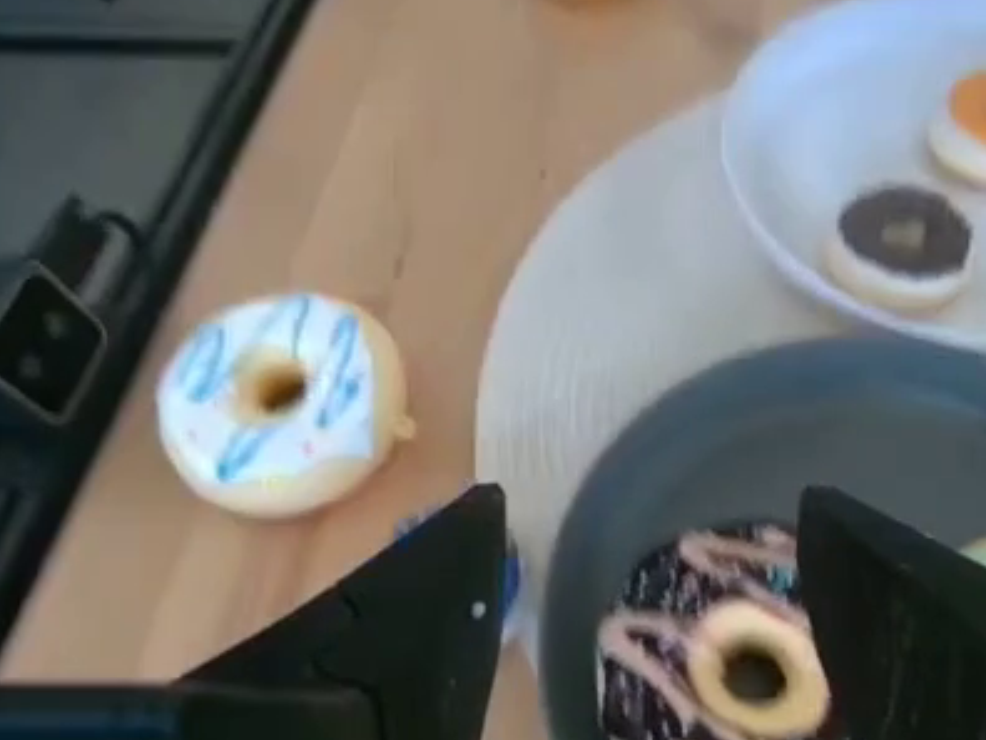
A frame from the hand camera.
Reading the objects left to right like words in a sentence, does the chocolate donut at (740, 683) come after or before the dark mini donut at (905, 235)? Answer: before
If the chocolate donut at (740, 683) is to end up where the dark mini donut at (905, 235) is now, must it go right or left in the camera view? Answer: right
